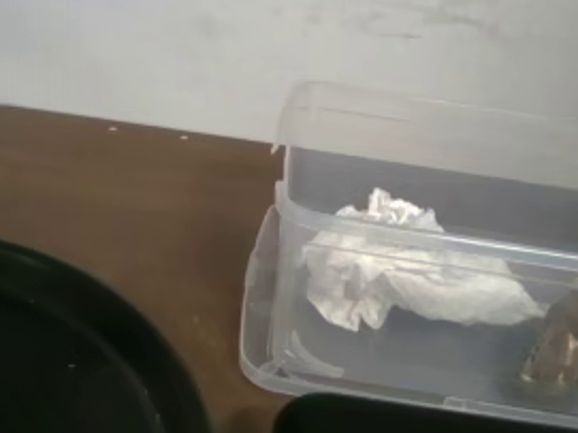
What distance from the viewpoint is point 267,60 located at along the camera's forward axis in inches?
23.41

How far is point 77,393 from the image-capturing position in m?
0.326

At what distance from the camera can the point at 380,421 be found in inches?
11.57

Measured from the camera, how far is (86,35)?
0.592 metres

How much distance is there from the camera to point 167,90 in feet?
2.009

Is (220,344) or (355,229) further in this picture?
(220,344)

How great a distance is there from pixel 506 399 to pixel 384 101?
20.4 centimetres

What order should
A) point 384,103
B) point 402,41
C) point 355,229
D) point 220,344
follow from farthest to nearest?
point 402,41 → point 384,103 → point 220,344 → point 355,229

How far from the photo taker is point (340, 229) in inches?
11.71

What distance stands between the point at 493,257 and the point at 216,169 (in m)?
0.316

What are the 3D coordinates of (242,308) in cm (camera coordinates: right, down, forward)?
(-2.7, 5.2, 39.2)

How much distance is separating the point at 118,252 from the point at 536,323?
25.7 cm

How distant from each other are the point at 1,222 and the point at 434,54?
1.205 feet

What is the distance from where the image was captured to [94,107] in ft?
2.047

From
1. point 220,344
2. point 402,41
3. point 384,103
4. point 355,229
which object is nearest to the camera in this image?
point 355,229

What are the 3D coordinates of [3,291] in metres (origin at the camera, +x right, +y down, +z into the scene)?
(-0.160, 0.042, 0.381)

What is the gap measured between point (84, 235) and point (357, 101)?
0.661 ft

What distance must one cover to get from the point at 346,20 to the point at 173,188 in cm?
20.1

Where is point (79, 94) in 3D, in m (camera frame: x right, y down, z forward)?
(-0.189, -0.110, 0.619)

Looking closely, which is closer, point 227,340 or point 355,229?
point 355,229

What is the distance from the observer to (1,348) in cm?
34.6

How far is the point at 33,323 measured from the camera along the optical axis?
36.7 centimetres
